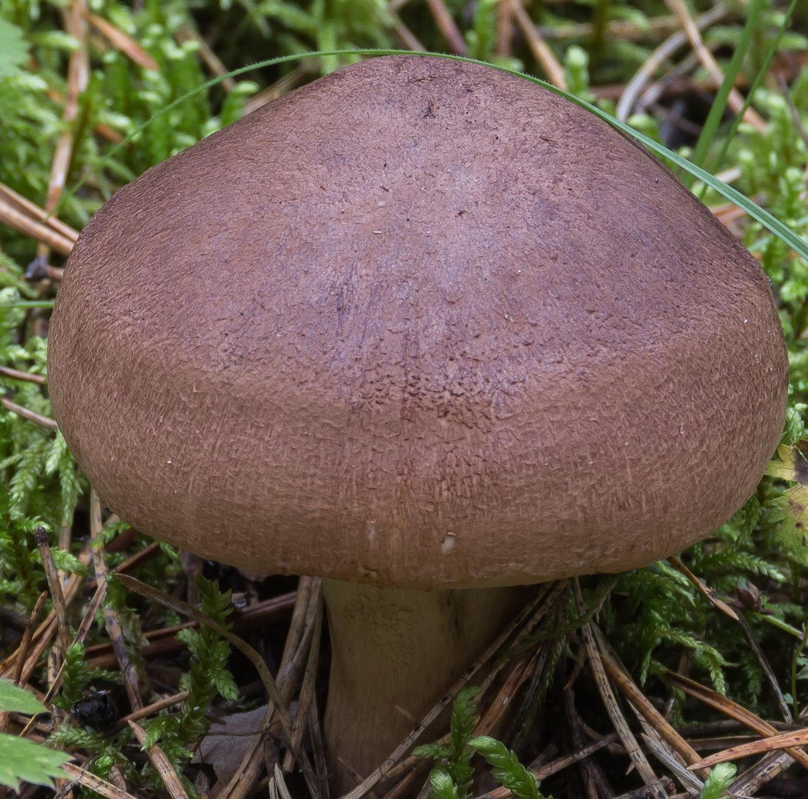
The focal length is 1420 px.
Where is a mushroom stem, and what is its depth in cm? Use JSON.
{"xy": [398, 662], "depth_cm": 16.5}
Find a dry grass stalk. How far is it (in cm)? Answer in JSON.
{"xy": [244, 650], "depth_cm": 17.0}
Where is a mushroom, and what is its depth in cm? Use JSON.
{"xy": [417, 362], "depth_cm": 13.5}
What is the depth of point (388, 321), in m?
0.136
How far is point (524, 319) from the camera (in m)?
0.137
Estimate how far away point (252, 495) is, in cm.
13.5
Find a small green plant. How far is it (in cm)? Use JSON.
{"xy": [198, 680], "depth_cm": 16.5}
